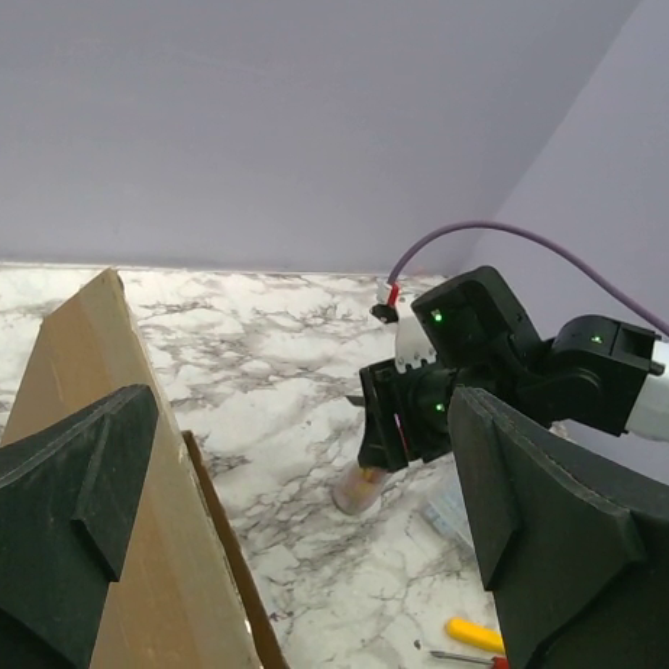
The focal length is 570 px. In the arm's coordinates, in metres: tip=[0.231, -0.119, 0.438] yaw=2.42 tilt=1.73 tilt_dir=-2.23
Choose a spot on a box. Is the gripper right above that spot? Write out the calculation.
Box: pixel (183, 607)
Where the gripper would land: (173, 635)
Offset right in the image ≈ 0.001 m
Offset up in the image ≈ 0.010 m
Image right, in the arm's axes = (cos(yaw), sin(yaw)) = (cos(2.42), sin(2.42)) = (-0.751, 0.661)
Image up, in the arm's axes = (-sin(yaw), cos(yaw)) = (-0.661, -0.751)
Move = offset right × image right + offset up × image up = 0.001 × (-0.751, 0.661) + 0.010 × (-0.661, -0.751) = (-0.007, -0.007) m
Target = tip + move = (0.231, -0.119) + (-0.007, -0.007) = (0.224, -0.126) m
Distance to move = √((-0.007)² + (-0.007)²) = 0.010 m
Lined up (within 0.02 m)? 0.010 < 0.02, so yes
